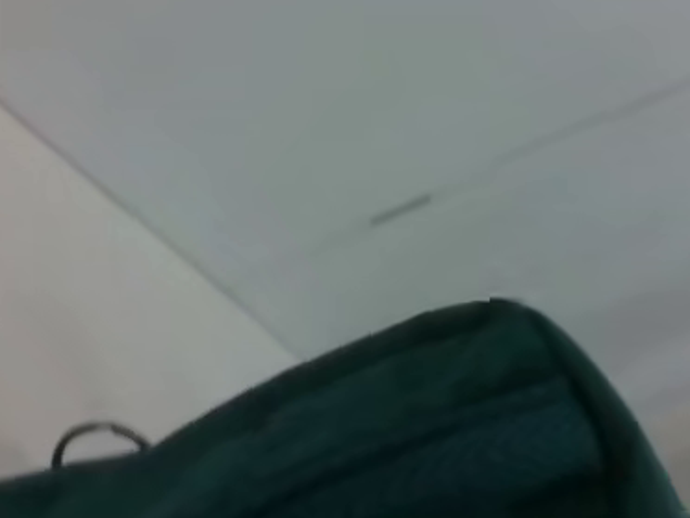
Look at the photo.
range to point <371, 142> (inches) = 24
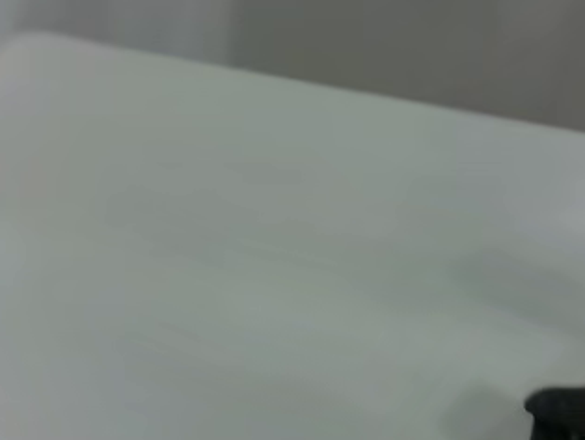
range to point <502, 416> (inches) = 21
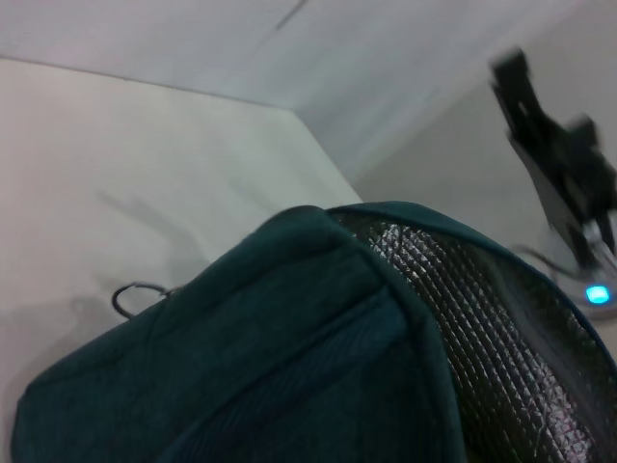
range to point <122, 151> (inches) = 18
